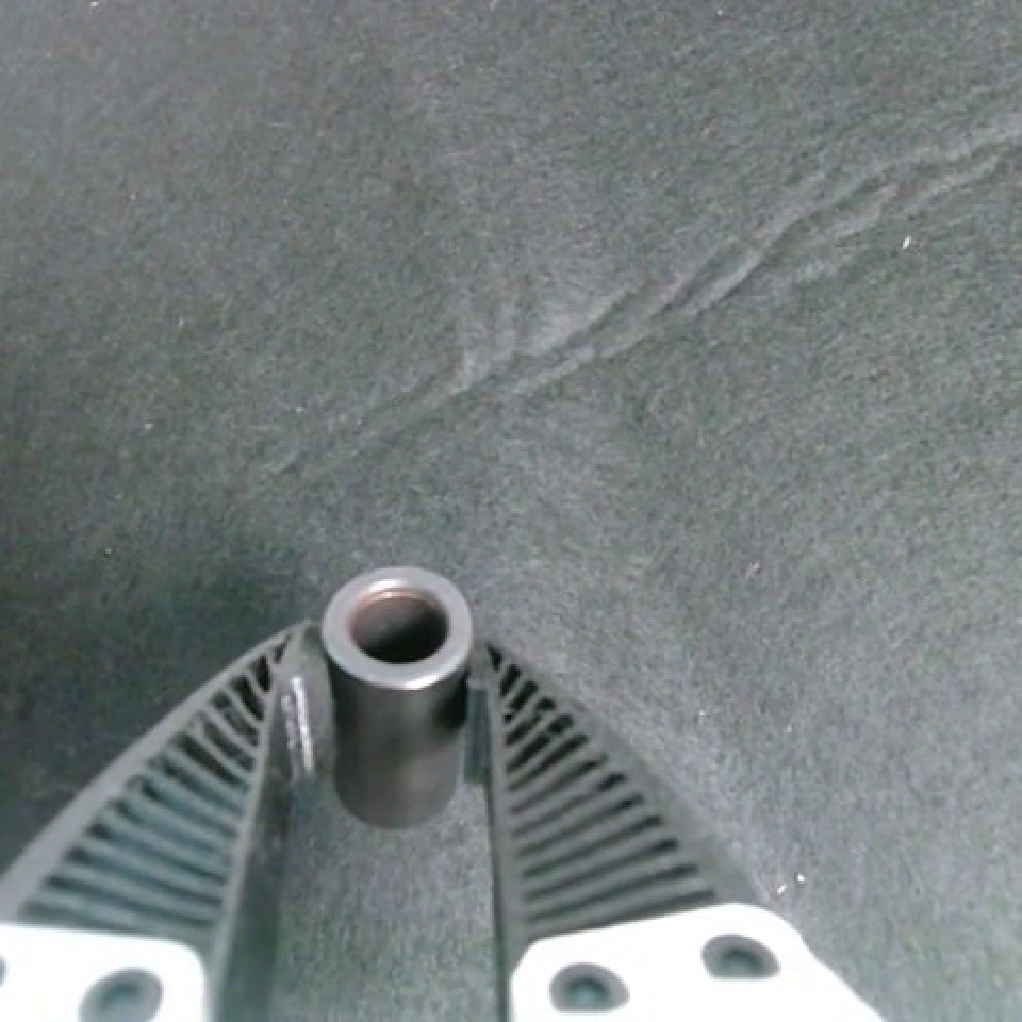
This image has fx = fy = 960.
Depth reading at the black sleeve? Spell it out.
Five inches.
